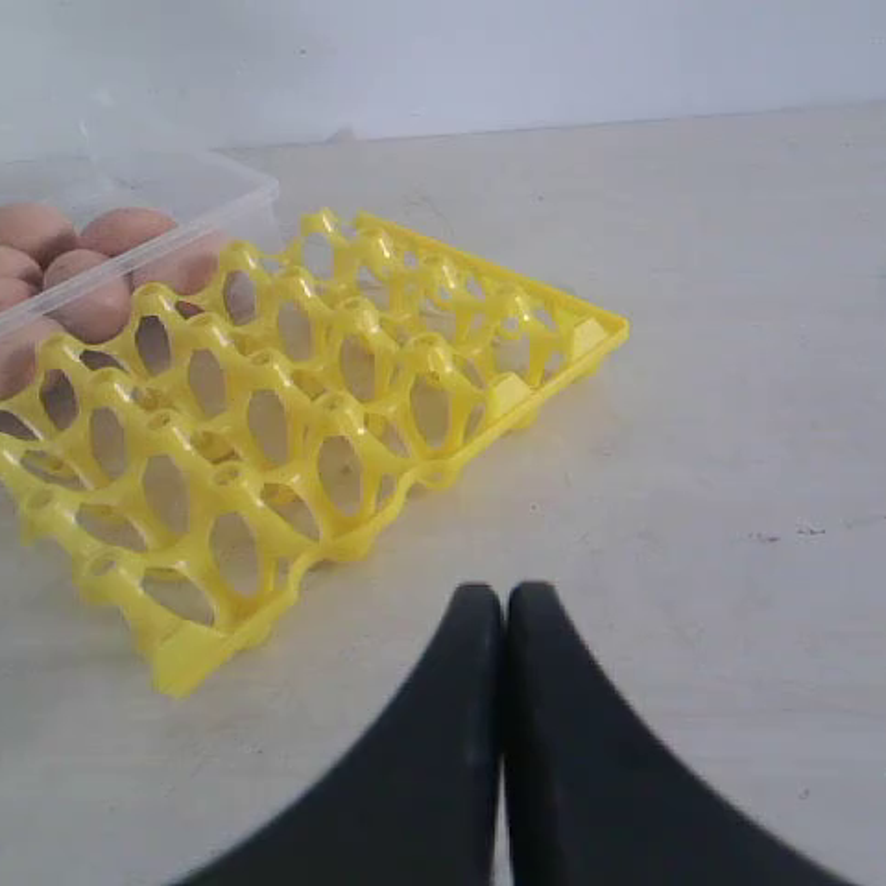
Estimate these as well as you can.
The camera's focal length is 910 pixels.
### How much further along its pointing direction must the tool tip go to reach the level of the yellow tray @ (x=294, y=443) in m? Leave out the unit.
0.234

### L/R offset to the yellow tray @ (x=294, y=443) from the tips in m? Leave out the unit. Positive means left.
+0.083

